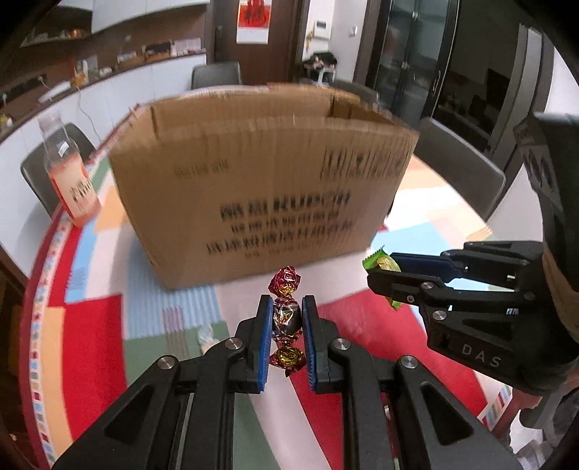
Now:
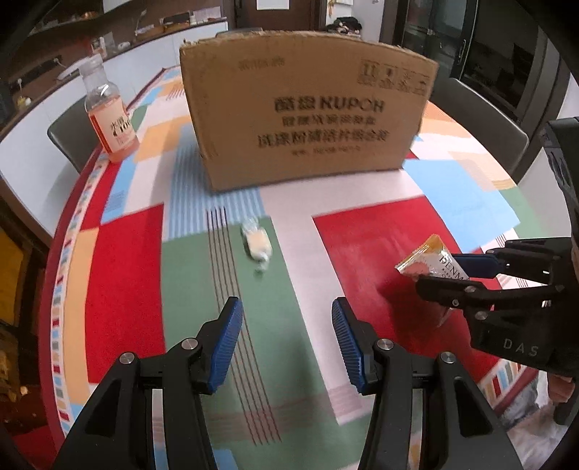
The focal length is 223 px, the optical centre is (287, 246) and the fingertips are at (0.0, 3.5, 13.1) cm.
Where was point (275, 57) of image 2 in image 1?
[217, 161]
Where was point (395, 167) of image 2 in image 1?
[362, 248]
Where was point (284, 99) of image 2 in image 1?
[231, 206]
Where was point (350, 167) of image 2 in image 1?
[311, 258]
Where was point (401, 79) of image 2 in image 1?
[373, 164]
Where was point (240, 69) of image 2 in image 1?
[176, 176]
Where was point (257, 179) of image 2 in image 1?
[212, 278]
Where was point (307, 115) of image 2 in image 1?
[259, 220]
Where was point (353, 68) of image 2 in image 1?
[314, 162]
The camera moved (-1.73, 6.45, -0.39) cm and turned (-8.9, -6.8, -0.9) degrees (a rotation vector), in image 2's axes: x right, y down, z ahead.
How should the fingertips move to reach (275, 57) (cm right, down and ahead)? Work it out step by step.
Match in image 1: (217, 161)
Lens distortion: too large to triangulate
Depth ≈ 11.4 cm
Right of the camera ≈ -0.8 cm
Down from the camera ≈ -13.2 cm
From the fingertips = (right, down, depth) - fingertips = (-0.8, -13.2, 11.4) - (0.0, 3.5, 13.1) = (-0.8, -16.7, -1.7) cm
Between the fingers? no
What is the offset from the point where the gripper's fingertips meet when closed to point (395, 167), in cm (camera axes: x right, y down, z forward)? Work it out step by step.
Match in image 1: (362, 248)
Lens distortion: too large to triangulate
Depth ≈ 24.0 cm
Right of the camera ≈ 13.4 cm
Down from the camera ≈ -9.7 cm
From the fingertips = (right, down, depth) - fingertips = (13.4, -9.7, 24.0) - (0.0, 3.5, 13.1) = (13.4, -13.2, 10.9) cm
Between the fingers? no
